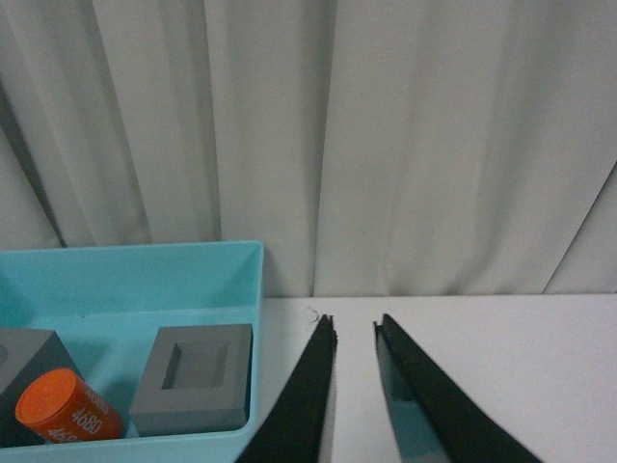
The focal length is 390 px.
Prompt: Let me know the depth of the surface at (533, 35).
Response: roughly 340 millimeters

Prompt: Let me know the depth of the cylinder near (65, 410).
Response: roughly 288 millimeters

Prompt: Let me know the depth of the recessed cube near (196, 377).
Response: roughly 334 millimeters

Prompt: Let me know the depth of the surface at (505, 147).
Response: roughly 403 millimeters

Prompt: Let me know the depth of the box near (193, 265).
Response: roughly 466 millimeters

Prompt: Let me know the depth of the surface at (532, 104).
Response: roughly 372 millimeters

